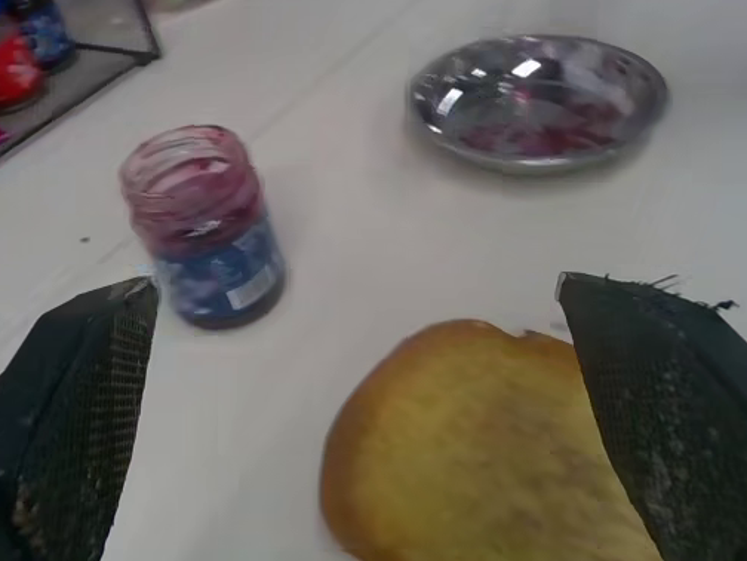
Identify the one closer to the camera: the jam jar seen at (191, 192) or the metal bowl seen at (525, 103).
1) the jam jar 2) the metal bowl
1) the jam jar
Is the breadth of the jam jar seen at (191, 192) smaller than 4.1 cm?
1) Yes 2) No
2) No
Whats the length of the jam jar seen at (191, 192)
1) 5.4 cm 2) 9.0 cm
2) 9.0 cm
